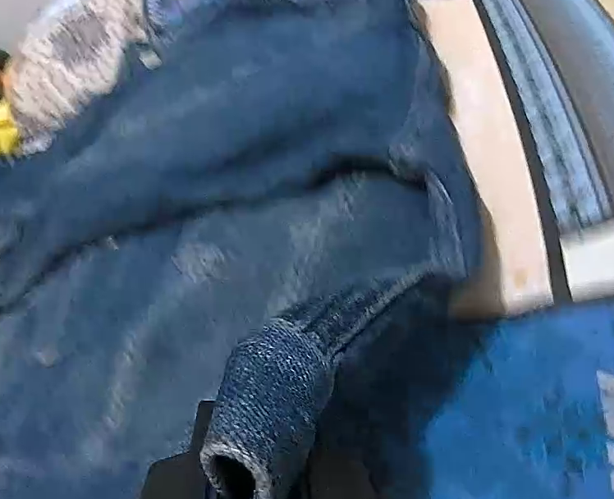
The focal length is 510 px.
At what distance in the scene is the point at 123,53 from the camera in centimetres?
60.4

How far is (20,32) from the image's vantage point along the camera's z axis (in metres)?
1.481

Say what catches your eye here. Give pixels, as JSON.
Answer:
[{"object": "bed", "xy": [534, 432]}]

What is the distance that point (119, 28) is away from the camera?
25.89 inches

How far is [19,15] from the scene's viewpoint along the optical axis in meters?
1.427

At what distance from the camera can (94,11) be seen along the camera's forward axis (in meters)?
0.667
